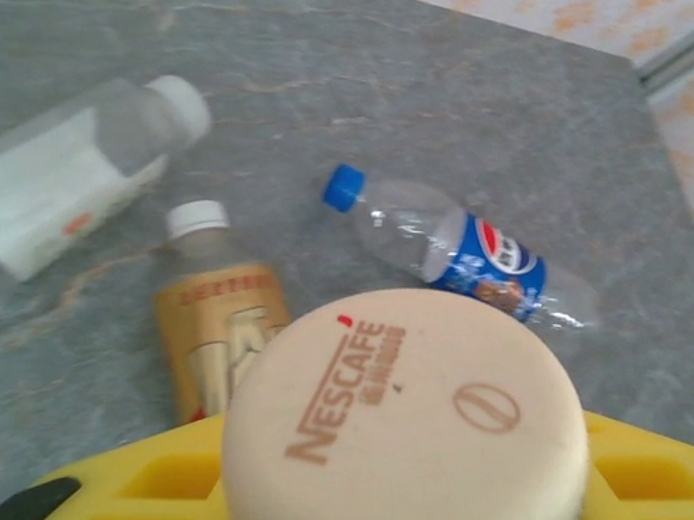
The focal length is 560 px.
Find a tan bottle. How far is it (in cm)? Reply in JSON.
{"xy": [220, 336], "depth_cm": 26.4}
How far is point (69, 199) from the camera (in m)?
0.251
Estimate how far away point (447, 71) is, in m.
0.527
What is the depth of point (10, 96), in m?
0.314
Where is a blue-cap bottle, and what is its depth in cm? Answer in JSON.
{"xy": [453, 251], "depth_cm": 37.7}
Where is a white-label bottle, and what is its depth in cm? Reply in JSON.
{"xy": [58, 181], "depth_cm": 25.0}
